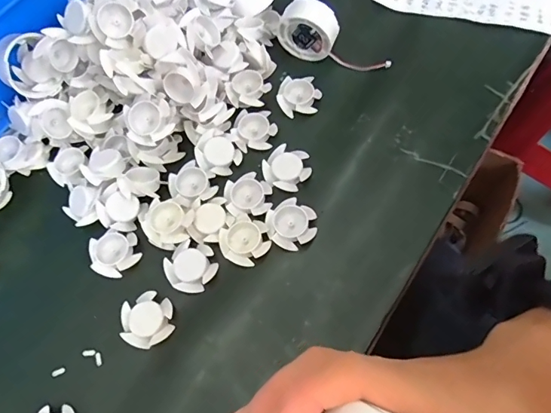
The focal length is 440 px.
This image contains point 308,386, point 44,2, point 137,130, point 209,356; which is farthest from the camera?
point 44,2

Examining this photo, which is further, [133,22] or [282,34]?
[282,34]

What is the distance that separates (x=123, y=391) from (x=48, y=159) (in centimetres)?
22.4

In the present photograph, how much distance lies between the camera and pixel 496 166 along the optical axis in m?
0.876

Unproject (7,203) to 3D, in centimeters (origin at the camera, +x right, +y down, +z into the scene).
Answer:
(-24.3, -0.2, 39.4)

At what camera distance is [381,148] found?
1.254 feet

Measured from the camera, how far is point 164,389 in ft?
1.050

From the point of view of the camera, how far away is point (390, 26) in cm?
42.6

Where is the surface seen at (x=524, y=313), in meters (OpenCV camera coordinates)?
(0.140, 0.060, 0.245)

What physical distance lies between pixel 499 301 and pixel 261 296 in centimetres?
16.7

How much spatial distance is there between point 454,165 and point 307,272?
0.156m

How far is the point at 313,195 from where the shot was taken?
1.226 ft

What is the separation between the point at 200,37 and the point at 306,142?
128mm

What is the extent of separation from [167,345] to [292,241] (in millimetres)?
126

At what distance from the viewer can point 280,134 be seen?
0.400 meters

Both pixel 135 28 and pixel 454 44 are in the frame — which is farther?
pixel 454 44

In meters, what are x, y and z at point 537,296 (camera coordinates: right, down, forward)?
(0.147, 0.050, 0.244)

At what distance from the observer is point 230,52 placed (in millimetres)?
391

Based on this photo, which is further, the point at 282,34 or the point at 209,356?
the point at 282,34

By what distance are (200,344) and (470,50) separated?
357mm

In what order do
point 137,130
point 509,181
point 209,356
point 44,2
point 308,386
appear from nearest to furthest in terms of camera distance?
point 308,386, point 209,356, point 137,130, point 44,2, point 509,181

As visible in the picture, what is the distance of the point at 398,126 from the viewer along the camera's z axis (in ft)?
1.279

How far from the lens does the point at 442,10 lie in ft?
1.434
